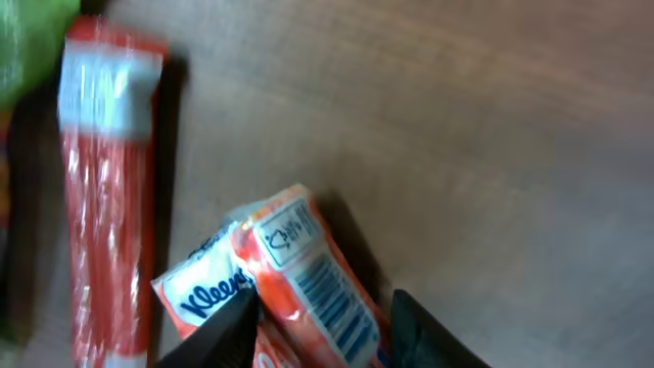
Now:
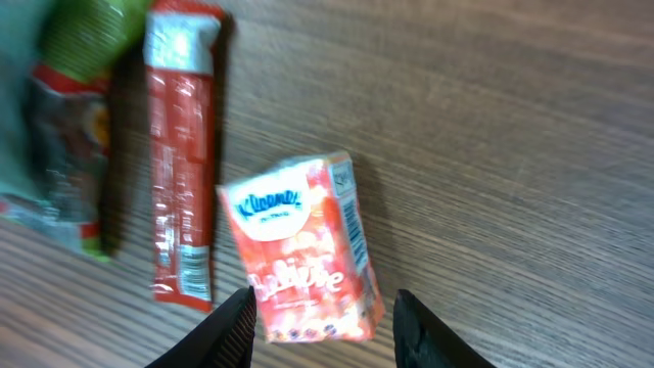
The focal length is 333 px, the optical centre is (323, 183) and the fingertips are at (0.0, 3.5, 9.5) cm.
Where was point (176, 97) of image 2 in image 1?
[98, 174]
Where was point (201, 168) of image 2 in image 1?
[136, 266]
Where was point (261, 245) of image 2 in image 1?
out of view
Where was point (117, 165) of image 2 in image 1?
[23, 235]
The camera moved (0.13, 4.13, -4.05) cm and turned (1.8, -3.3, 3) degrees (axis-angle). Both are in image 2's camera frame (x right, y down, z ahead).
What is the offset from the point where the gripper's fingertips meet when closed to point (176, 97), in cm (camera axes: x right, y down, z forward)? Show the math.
Match in image 1: (98, 174)
Lens distortion: small
With the camera's turn undone = (98, 174) rotated by (-1.8, 3.3, -3) degrees = (125, 195)
Parallax in y = 195 - 97 = 98 px
Pixels from centre = 195 - 183 = 12 px
Depth = (focal length * move down - pixels from centre * move ahead) / parallax = (333 * 4.13 - 12 * (-4.05)) / 98 = (1375.29 - (-48.6)) / 98 = 1423.89 / 98 = 14.5 cm
Right of the camera = (x - centre x) * depth / focal length = (176 - 323) * 14.5 / 333 = -6.4 cm
Down from the camera = (y - centre y) * depth / focal length = (97 - 183) * 14.5 / 333 = -3.7 cm
From the fingertips = (right, down, depth) - fingertips = (-6.4, -3.7, 14.5) - (0.0, 3.5, 9.5) = (-6.4, -7.2, 5.0) cm
Between the fingers? no
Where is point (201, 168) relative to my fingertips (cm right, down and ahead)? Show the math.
Match in image 1: (136, 266)
Lens distortion: small
With the camera's turn undone = (136, 266) rotated by (-1.8, 3.3, -3) degrees = (164, 284)
Parallax in y = 284 - 168 = 116 px
Pixels from centre = 284 - 183 = 101 px
Depth = (focal length * move down - pixels from centre * move ahead) / parallax = (333 * 4.13 - 101 * (-4.05)) / 116 = (1375.29 - (-409.05)) / 116 = 1784.34 / 116 = 15.4 cm
Right of the camera = (x - centre x) * depth / focal length = (201 - 323) * 15.4 / 333 = -5.6 cm
Down from the camera = (y - centre y) * depth / focal length = (168 - 183) * 15.4 / 333 = -0.7 cm
From the fingertips = (right, down, depth) - fingertips = (-5.6, -0.7, 15.4) - (0.0, 3.5, 9.5) = (-5.6, -4.2, 5.9) cm
Between the fingers? no
